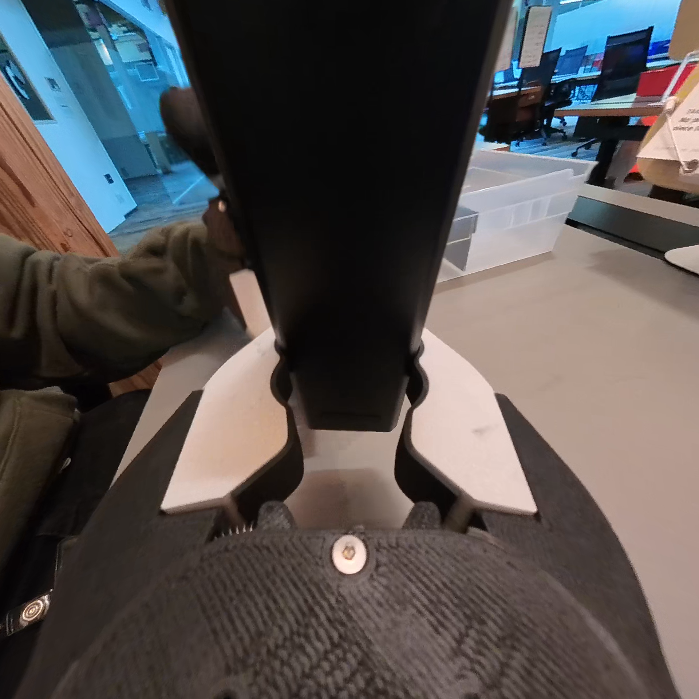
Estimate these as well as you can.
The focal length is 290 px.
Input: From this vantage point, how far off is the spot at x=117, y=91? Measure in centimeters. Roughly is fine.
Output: 406 cm or so.
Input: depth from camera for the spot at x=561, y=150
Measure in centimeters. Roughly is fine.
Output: The depth is 387 cm.
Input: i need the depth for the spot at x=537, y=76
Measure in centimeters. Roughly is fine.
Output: The depth is 276 cm.
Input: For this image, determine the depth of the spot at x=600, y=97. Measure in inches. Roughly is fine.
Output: Its depth is about 128 in.
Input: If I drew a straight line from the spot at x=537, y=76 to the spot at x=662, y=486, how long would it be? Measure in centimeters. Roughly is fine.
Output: I get 403 cm.
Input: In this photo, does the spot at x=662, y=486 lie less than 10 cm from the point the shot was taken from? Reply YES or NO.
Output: NO.
